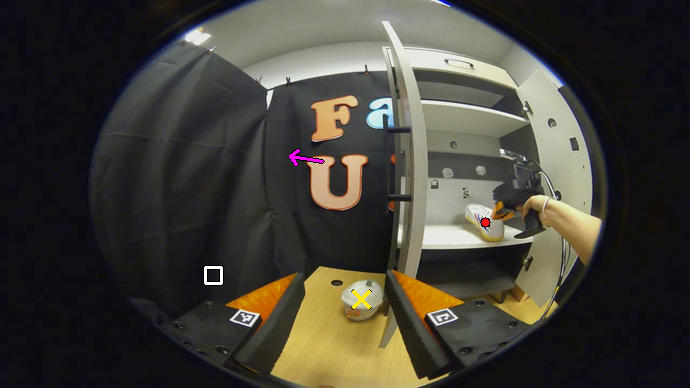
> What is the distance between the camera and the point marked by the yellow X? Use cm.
45.7 cm.
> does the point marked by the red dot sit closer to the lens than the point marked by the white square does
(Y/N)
Y.
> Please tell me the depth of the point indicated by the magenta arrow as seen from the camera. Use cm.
108.2 cm.
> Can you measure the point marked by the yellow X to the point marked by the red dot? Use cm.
49.1 cm.
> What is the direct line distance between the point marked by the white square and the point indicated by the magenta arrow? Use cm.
95.5 cm.
